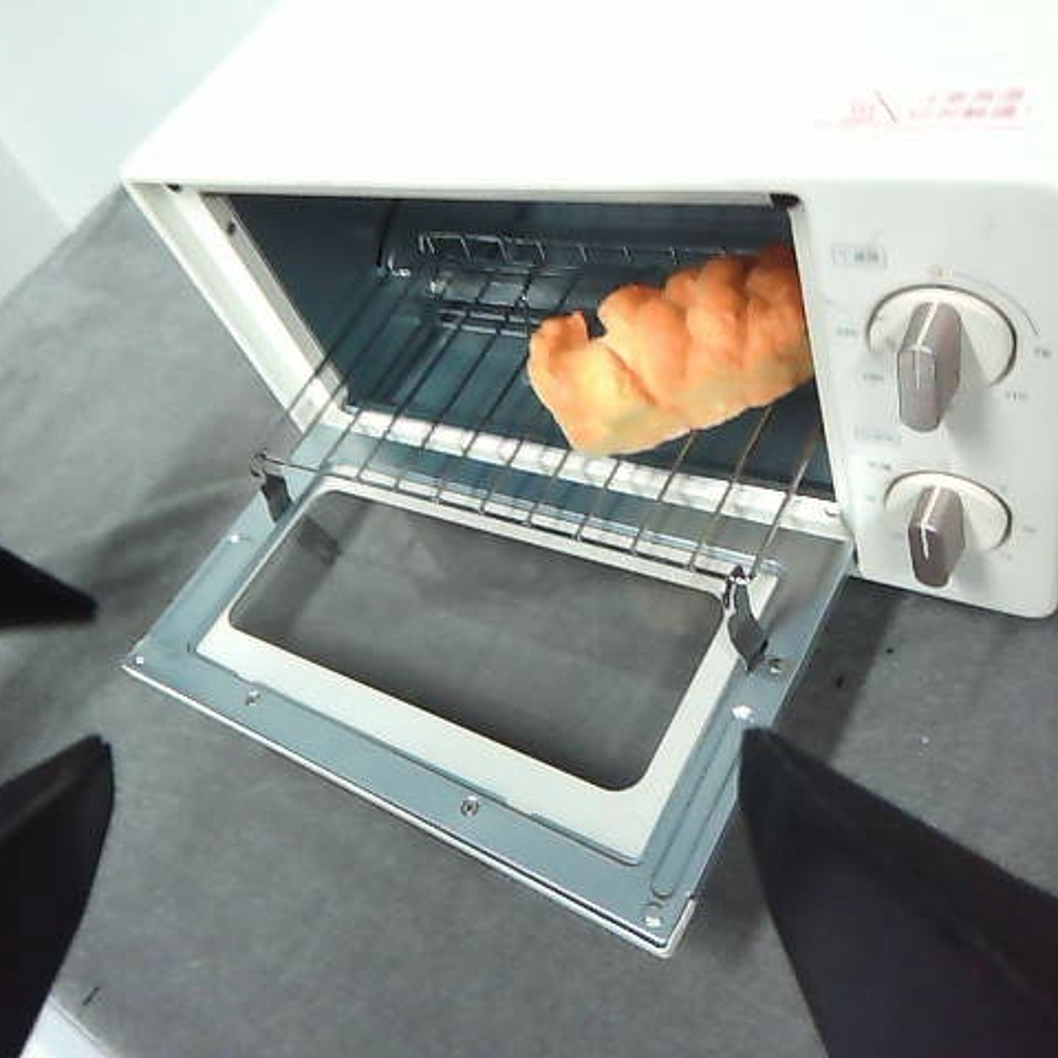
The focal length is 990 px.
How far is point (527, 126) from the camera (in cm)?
31.7
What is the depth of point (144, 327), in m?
0.750
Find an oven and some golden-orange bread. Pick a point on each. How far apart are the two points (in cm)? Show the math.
Oven: at (519, 638), depth ≈ 44.9 cm
Golden-orange bread: at (708, 347), depth ≈ 33.2 cm
Difference across the image ≈ 12.2 cm
Depth difference = 44.9 − 33.2 = 11.7 cm
Straight-line distance = √(difference across the image² + depth difference²) = √(12.2² + 11.7²) = 16.9 cm
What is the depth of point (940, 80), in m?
0.249
